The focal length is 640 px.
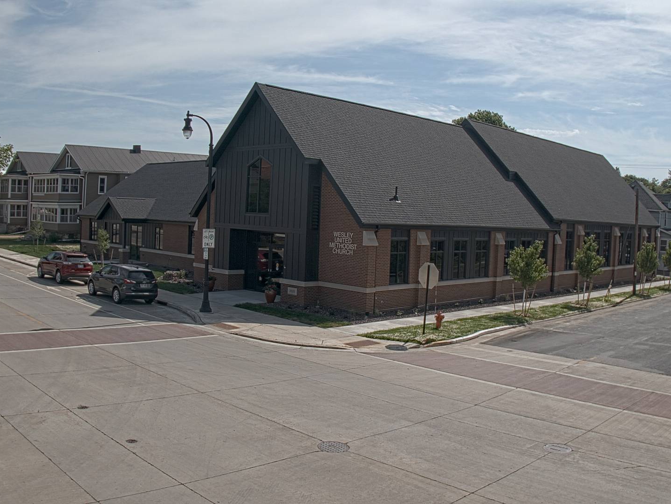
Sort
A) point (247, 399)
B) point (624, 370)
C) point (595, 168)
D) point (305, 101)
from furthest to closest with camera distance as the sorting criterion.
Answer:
1. point (595, 168)
2. point (305, 101)
3. point (624, 370)
4. point (247, 399)

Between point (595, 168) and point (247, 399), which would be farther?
point (595, 168)

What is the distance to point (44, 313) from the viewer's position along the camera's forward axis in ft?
81.5

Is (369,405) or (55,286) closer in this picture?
(369,405)

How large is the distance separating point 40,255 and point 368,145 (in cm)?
3131

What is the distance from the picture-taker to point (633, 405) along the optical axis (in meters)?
15.3

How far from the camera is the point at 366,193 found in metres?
27.4

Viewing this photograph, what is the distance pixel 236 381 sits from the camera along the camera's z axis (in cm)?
1541

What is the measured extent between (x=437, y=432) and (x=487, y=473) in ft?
7.12

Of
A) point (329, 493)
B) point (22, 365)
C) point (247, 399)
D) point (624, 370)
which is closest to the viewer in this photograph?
point (329, 493)

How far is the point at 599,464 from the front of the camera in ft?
35.4

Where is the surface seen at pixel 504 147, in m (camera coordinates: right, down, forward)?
(11.26, -6.96, 42.71)

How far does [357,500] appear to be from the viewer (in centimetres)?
870

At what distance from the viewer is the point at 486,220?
32.1 m

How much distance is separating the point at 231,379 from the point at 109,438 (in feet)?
16.3

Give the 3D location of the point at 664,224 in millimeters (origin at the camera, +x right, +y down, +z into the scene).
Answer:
(38473, -3252, 75159)

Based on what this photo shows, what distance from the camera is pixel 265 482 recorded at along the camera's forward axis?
9.18 metres

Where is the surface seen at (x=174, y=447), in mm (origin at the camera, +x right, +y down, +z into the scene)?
(-2633, 3187, 10479)

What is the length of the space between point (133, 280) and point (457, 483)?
22.0 metres

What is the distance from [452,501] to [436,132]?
32174 millimetres

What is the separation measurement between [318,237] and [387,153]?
21.4ft

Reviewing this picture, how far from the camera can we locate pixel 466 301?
104 feet
